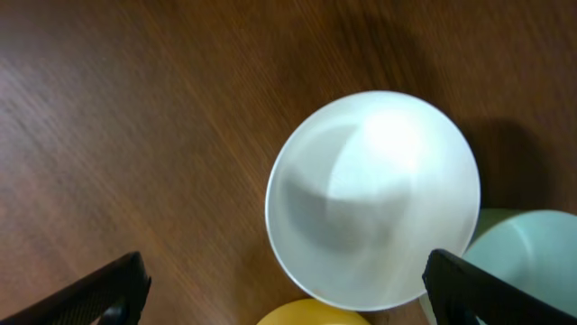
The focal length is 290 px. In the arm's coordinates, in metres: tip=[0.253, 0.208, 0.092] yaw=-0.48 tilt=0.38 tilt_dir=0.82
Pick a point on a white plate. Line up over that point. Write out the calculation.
White plate: pixel (373, 197)
Going straight down, the gripper lands at: (275, 217)
Error right in the picture ~ 0.069 m
Error up in the picture ~ 0.002 m
Picture right, in the arm's axes = (cos(yaw), sin(yaw)) = (cos(-0.48), sin(-0.48)) = (0.887, -0.462)
Picture up, in the arm's axes = (-sin(yaw), cos(yaw)) = (0.462, 0.887)
Move = error right * picture right + error up * picture up = 0.069 * (0.887, -0.462) + 0.002 * (0.462, 0.887) = (0.062, -0.030) m
Target = tip + move = (0.253, 0.208) + (0.062, -0.030) = (0.315, 0.178) m
Length of the move = sqrt(0.062**2 + (-0.030)**2) = 0.069 m
Lined up before the move (within 0.02 m)? 0.069 >= 0.02, so no
